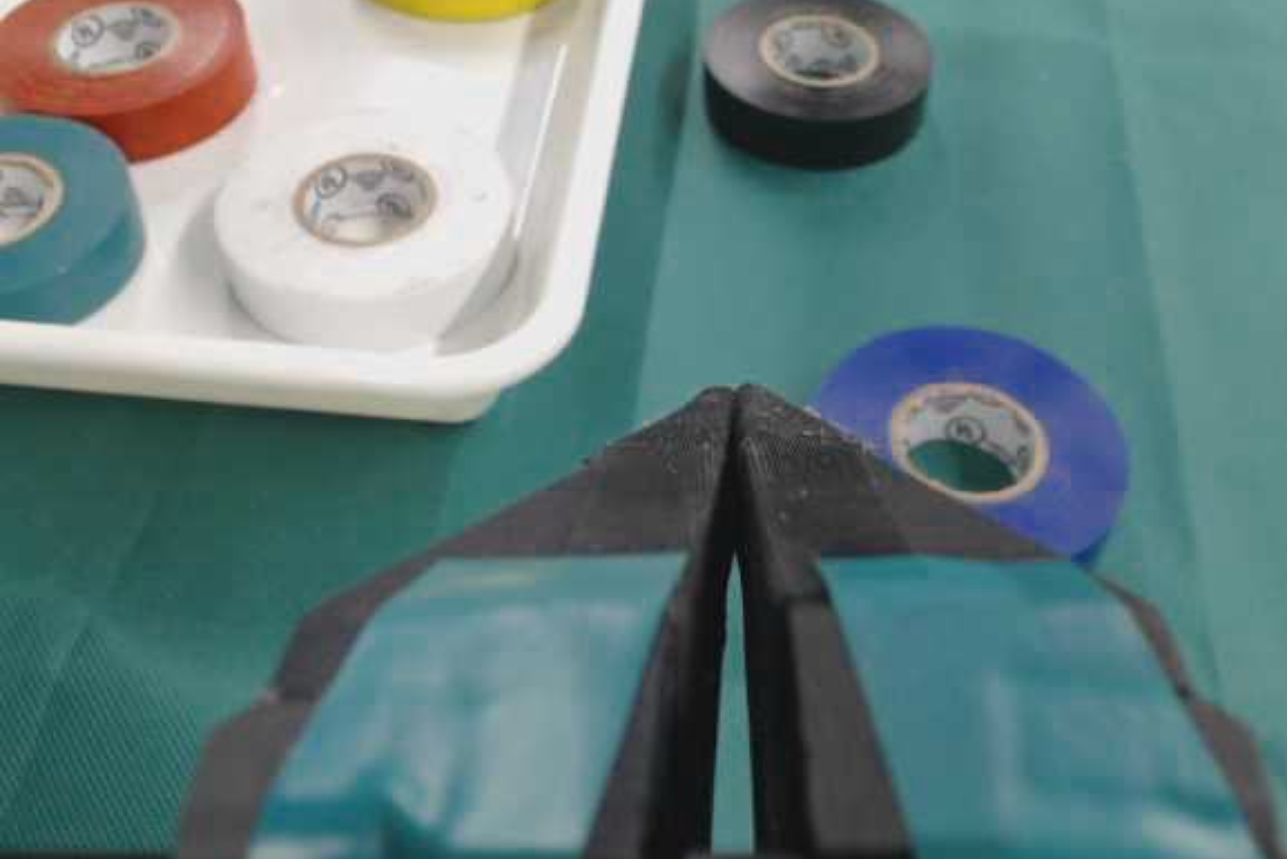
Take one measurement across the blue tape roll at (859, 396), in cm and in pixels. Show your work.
Physical size ~ 6.4 cm
Edges: (862, 346), (1125, 493)
Apparent size = sqrt((1125 - 862)**2 + (493 - 346)**2) = 301 px
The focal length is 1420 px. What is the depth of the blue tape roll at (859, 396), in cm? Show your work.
Distance = focal length * physical size / apparent size = 1420 * 6.4 / 301 = 30.2 cm
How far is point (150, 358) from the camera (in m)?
0.273
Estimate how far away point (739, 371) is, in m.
0.319
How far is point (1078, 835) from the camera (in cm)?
6.8
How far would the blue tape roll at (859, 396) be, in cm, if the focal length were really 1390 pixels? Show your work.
Distance = focal length * physical size / apparent size = 1390 * 6.4 / 301 = 29.6 cm
